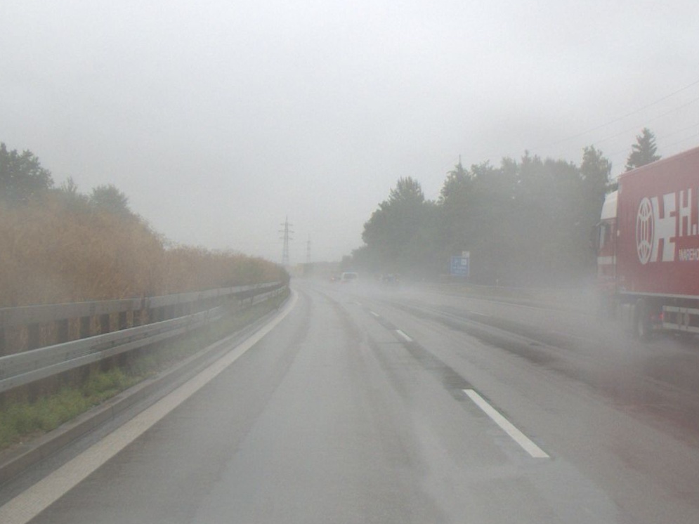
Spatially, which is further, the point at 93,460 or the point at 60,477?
the point at 93,460

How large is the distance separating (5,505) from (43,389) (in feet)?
18.3

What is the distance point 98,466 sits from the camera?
9.26 metres

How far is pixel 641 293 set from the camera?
87.9 feet

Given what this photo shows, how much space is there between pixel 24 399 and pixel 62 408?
4.14 feet

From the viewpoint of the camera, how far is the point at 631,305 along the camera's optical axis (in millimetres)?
27578

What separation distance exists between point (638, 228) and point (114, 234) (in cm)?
1331

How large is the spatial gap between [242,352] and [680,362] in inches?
381

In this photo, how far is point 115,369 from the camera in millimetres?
15335

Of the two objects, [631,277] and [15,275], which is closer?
[15,275]

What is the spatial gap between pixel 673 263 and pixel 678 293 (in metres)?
0.72

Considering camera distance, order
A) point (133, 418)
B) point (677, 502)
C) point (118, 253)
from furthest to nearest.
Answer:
point (118, 253), point (133, 418), point (677, 502)

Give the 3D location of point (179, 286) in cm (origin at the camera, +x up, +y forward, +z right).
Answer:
(-51, 2406, -359)

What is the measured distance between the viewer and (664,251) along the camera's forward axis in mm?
24935

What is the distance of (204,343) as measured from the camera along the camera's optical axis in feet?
78.1

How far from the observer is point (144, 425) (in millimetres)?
11726

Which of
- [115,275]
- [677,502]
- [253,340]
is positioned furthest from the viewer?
[253,340]

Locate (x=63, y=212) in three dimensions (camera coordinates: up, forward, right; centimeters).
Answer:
(68, 1662, -416)

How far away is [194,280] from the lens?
91.2 ft

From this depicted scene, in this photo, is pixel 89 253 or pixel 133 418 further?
pixel 89 253

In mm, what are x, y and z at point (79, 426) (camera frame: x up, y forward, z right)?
(-1473, 10703, -2534)

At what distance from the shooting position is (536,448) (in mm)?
10083

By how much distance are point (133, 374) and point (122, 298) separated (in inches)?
166
